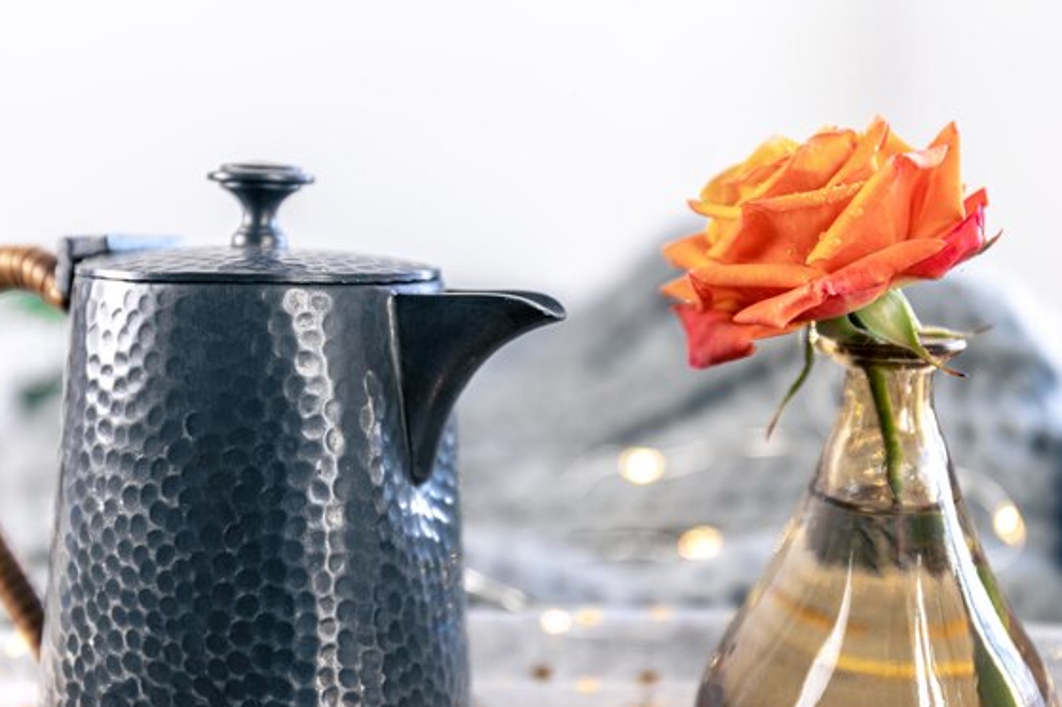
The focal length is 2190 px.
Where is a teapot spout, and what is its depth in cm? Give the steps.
Pixel: (453, 354)
Endpoints: (411, 474), (496, 293)
Apparent span = √((496 - 411)² + (474 - 293)²) = 200 px
Physical span ≈ 4.9 cm
Distance from the camera = focal length × physical span / apparent span = 2190 × 4.9 / 200 = 53.7 cm
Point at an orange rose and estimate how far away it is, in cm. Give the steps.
Pixel: (819, 236)
Endpoints: (675, 297), (956, 175)
Apparent span = √((956 - 675)² + (297 - 175)²) = 306 px
Physical span ≈ 7.1 cm
Distance from the camera = focal length × physical span / apparent span = 2190 × 7.1 / 306 = 50.8 cm
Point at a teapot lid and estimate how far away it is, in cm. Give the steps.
Pixel: (247, 246)
Endpoints: (65, 253), (434, 268)
Apparent span = √((434 - 65)² + (268 - 253)²) = 369 px
Physical span ≈ 9.0 cm
Distance from the camera = focal length × physical span / apparent span = 2190 × 9.0 / 369 = 53.4 cm
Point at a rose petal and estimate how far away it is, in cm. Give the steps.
Pixel: (840, 287)
Endpoints: (738, 322), (943, 244)
Apparent span = √((943 - 738)² + (322 - 244)²) = 219 px
Physical span ≈ 5.0 cm
Distance from the camera = focal length × physical span / apparent span = 2190 × 5.0 / 219 = 50.0 cm
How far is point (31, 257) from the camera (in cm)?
58.0
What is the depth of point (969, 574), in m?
0.53
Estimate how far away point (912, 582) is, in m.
0.53
